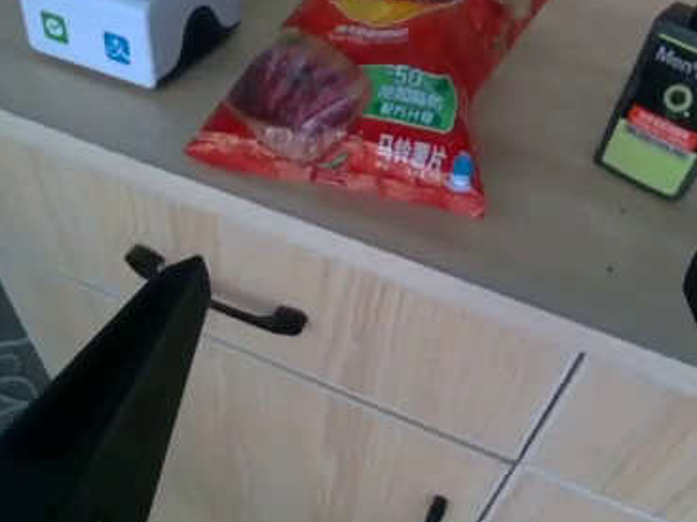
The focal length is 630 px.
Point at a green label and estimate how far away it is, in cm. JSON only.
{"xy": [414, 99], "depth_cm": 33.3}
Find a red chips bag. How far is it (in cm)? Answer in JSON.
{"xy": [342, 112], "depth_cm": 33.5}
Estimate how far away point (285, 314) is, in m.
0.405
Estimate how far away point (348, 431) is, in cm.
49.6
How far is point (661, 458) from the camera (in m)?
0.374
